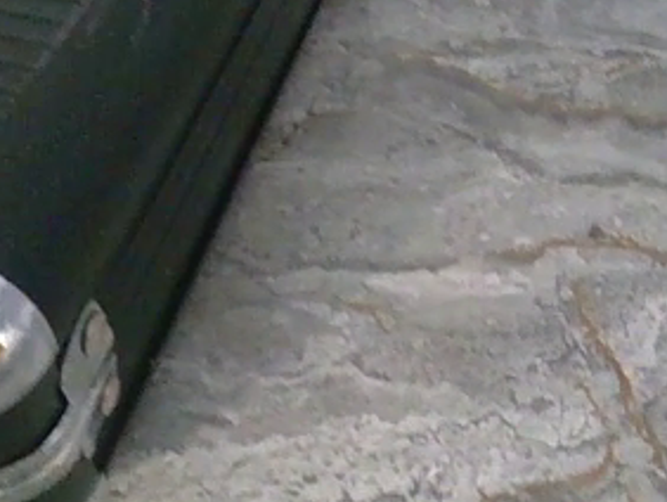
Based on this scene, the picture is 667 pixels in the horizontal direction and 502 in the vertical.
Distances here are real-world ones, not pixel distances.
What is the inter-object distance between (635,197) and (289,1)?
8.5 centimetres

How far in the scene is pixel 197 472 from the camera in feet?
0.514

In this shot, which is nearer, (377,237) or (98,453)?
(98,453)

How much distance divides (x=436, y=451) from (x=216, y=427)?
3.9 cm

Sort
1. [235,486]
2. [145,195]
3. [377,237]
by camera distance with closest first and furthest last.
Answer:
[145,195] < [235,486] < [377,237]

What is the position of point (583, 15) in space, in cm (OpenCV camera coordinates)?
(6.4, -6.1, 24.2)

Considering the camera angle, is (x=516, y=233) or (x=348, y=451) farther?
(x=516, y=233)

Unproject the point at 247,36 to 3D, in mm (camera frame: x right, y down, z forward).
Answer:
(-15, -37, 162)

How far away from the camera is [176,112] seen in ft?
0.443

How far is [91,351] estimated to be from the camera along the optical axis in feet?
0.396

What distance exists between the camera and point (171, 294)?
16.1 cm

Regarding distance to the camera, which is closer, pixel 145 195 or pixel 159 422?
pixel 145 195

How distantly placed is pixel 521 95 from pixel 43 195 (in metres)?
0.138

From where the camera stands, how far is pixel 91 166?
0.389 feet

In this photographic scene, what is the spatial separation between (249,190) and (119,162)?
0.076m

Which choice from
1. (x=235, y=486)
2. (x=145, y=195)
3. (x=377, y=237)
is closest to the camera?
(x=145, y=195)

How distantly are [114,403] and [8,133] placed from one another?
0.045 m

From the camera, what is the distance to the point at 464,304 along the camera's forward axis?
18.2 cm

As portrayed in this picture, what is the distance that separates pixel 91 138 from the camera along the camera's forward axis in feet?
0.394

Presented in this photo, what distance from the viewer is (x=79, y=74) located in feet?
0.408

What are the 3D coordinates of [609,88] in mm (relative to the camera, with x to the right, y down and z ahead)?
(66, -39, 225)

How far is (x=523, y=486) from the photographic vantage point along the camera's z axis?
15.9 cm

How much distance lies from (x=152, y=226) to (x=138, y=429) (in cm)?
4.2
